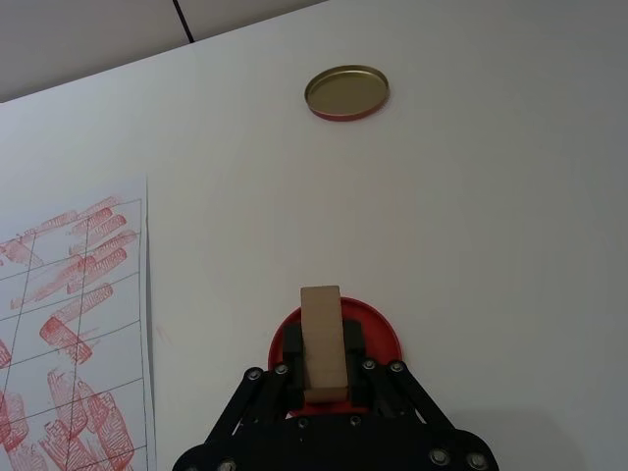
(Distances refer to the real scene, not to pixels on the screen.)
Question: Tell me the distance between the point at (469, 30) and the point at (104, 67). No need to be exact.
Answer: It comes to 14 inches.

Question: How far does the camera sit from the point at (329, 352)? No need to be exact.
Answer: 6 inches or so.

Question: From this vantage point, how far off is the point at (104, 67)? No need to be exact.
Answer: The point at (104, 67) sits about 15 inches away.

Question: Quick check: how far is the point at (543, 438) from the point at (209, 217)? No need to be exact.
Answer: Roughly 8 inches.

